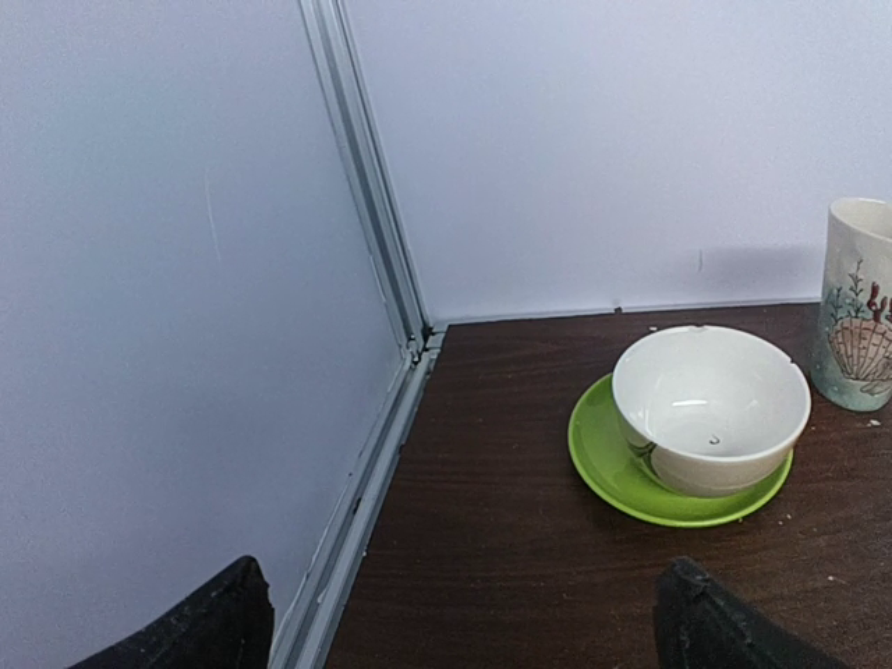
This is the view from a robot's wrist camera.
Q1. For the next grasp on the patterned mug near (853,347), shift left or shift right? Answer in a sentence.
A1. To reach the patterned mug, the hand has to go right.

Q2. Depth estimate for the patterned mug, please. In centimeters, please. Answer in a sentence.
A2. The camera sees the patterned mug at a depth of 24.3 cm.

